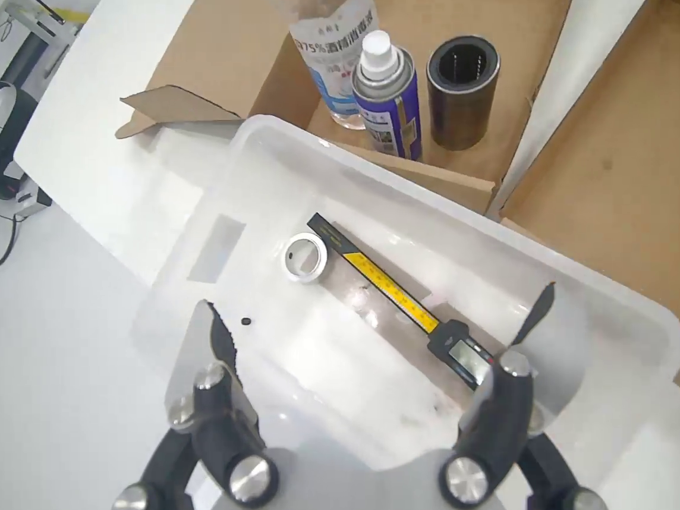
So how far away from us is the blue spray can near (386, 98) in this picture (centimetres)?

approximately 18.1 centimetres

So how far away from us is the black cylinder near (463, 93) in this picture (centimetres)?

approximately 19.1 centimetres

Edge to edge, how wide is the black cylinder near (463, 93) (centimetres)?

approximately 4.7 centimetres

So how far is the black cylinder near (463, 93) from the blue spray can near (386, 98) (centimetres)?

approximately 5.7 centimetres

